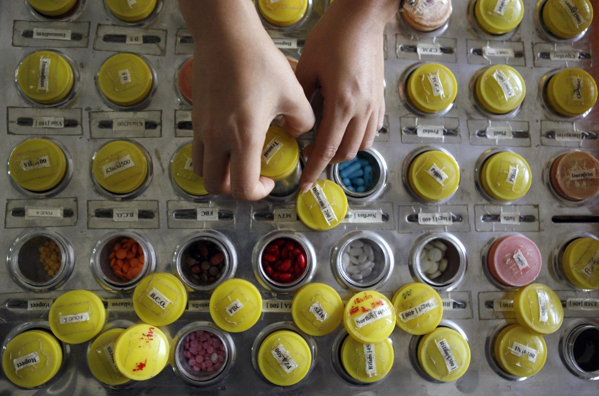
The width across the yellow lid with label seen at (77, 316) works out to 5 cm.
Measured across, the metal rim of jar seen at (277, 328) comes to 6 cm.
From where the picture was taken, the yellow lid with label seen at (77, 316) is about 50 cm away.
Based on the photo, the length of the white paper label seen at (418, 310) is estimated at 4 cm.
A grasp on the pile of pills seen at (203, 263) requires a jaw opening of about 4 cm.
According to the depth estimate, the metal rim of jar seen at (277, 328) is 52 cm from the camera.
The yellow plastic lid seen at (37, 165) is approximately 5 cm in width.
